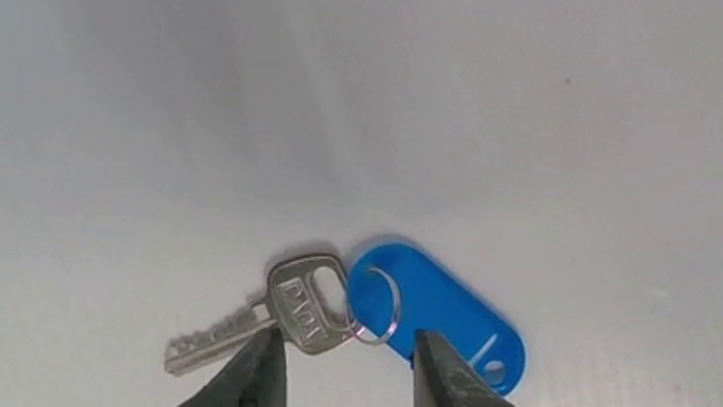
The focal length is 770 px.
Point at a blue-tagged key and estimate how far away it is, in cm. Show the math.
Pixel: (405, 296)
Endpoints: (357, 260), (513, 388)
Size in pixels = √((513 − 357)² + (388 − 260)²) = 202 px
Physical size ≈ 4.9 cm
Depth = focal length × physical size ÷ size in pixels = 770 × 4.9 ÷ 202 = 18.7 cm
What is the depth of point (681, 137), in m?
0.168
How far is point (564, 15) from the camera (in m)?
0.164
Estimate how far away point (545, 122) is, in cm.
17.0
